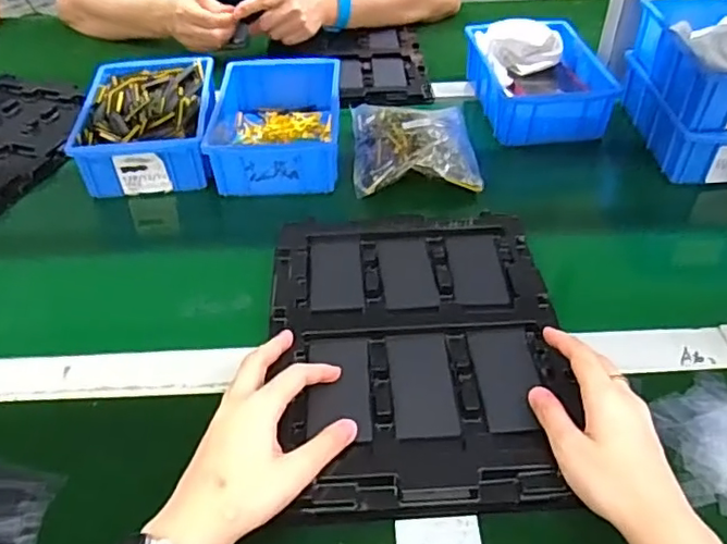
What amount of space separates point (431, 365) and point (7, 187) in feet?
1.67

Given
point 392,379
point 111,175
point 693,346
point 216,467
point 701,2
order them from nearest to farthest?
point 216,467 → point 392,379 → point 693,346 → point 111,175 → point 701,2

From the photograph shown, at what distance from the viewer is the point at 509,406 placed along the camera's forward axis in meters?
0.43

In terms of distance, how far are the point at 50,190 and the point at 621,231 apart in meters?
0.68

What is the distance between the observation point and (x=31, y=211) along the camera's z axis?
2.396ft

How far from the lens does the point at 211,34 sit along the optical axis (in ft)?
2.73

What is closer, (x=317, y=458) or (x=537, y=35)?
(x=317, y=458)

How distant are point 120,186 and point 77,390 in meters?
0.26

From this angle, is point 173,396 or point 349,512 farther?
point 173,396

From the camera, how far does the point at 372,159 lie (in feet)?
2.22

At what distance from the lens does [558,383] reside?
43.8 cm

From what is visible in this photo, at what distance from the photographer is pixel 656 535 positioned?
33.6 cm

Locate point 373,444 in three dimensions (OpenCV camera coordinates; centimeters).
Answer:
(0.7, 11.3, 41.4)

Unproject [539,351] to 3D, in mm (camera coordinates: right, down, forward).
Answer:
(130, 59, 465)

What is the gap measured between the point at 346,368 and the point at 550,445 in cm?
15.0

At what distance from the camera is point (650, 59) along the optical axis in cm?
71.0

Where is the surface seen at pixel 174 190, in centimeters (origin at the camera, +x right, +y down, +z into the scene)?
(-20.2, -8.7, 67.5)

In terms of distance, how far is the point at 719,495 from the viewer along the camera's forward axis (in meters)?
0.40

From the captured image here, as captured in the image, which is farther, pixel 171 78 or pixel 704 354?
pixel 171 78

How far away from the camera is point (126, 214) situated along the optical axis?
685 mm

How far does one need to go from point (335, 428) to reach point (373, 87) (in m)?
0.54

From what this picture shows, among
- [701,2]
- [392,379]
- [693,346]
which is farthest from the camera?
[701,2]

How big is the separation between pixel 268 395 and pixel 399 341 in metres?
0.12
